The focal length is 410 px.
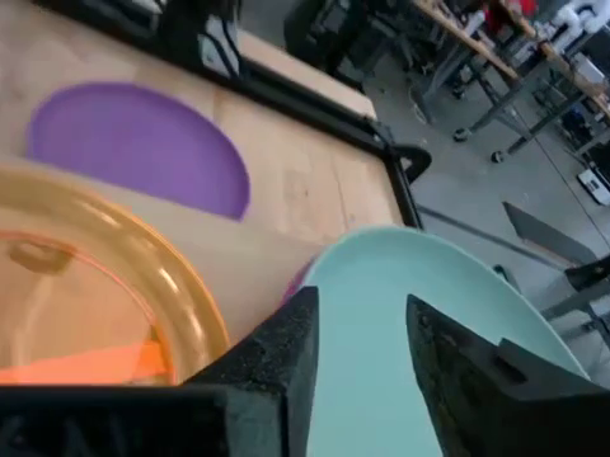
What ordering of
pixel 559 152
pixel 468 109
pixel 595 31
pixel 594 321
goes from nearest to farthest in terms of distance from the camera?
pixel 594 321 < pixel 595 31 < pixel 468 109 < pixel 559 152

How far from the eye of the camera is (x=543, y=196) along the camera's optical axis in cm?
372.6

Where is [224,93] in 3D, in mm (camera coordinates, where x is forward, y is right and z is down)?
(529, -103, -173)

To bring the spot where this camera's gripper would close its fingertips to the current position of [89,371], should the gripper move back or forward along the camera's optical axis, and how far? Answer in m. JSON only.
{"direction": "forward", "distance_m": 0.024}

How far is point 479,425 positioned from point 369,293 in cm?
15.6

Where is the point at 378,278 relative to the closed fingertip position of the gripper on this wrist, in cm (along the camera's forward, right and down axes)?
(12.1, 2.7, 0.9)

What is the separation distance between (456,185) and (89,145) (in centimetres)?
277.1

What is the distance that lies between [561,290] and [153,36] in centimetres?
308.3

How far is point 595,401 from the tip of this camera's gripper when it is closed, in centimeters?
7.1

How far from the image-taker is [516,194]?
11.032 ft

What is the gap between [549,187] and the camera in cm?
397.1

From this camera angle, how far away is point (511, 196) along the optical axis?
10.740 ft

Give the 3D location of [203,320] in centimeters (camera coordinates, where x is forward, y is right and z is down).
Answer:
(16.3, -4.0, 3.6)

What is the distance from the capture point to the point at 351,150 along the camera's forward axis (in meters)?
0.625

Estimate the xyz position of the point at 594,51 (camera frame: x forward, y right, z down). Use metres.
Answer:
(3.562, 2.587, -1.586)

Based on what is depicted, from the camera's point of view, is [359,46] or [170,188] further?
[359,46]

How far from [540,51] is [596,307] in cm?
180.4

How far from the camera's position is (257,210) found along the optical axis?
1.438ft

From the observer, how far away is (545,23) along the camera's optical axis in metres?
2.866

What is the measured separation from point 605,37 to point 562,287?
235.3 centimetres

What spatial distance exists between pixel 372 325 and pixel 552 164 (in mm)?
5066

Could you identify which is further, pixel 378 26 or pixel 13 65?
pixel 378 26

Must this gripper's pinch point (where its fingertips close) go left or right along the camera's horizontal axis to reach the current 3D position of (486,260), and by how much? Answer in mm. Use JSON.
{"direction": "right", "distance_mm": 1081}

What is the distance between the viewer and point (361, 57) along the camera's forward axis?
106.59 inches

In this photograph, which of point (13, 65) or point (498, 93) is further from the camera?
point (498, 93)

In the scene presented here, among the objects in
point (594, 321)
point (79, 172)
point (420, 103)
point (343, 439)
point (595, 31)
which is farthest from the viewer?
point (420, 103)

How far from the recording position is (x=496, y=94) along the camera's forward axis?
343.5 centimetres
